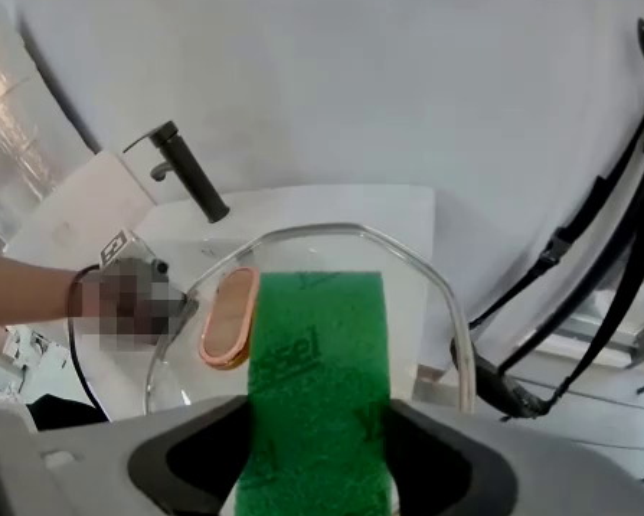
Input: Need depth of the green sponge at [317, 384] from the camera.
Output: roughly 9.1 cm
Input: How far away from the viewer does the spot at [146, 154] sit?
Output: roughly 42.2 cm
Input: Would you say the spot at [363, 420] lies more than 7 cm from where the camera is?
Output: yes
Input: Say the depth of the spot at [392, 299].
Output: roughly 18.1 cm
Input: How far away from the viewer does the spot at [166, 358] sit?
Output: roughly 18.7 cm
Input: Could you estimate how far the spot at [186, 252] is from the camera?
Output: roughly 38.2 cm
Input: Compare the spot at [334, 345] with the spot at [298, 196]: which one is closer to the camera?
Output: the spot at [334, 345]
Input: Distance of the spot at [392, 299] relative to the green sponge at [317, 384]?
Output: roughly 11.3 cm
